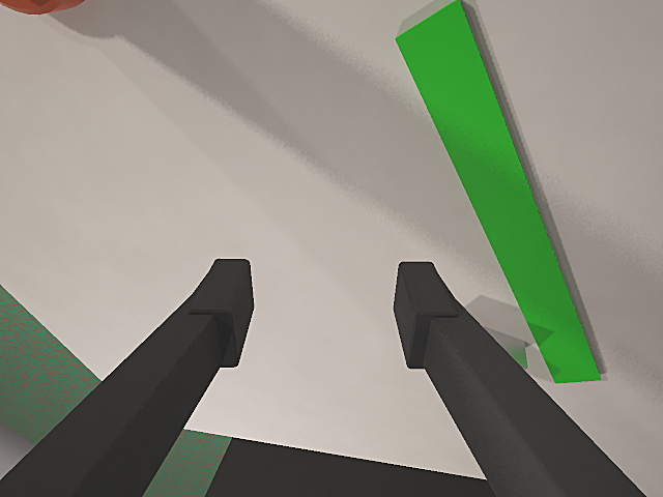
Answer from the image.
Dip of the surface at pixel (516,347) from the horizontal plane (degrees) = 90
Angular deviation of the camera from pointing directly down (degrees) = 43
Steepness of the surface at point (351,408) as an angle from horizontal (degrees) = 0
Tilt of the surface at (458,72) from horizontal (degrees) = 0
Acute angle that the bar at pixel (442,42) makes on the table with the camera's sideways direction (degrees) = 57
